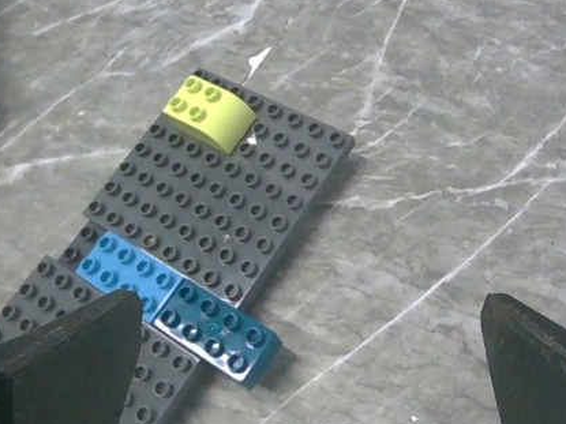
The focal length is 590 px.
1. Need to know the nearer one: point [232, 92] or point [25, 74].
point [232, 92]
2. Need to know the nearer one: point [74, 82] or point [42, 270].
point [42, 270]
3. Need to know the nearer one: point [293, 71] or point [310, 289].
point [310, 289]
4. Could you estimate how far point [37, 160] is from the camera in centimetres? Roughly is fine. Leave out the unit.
44
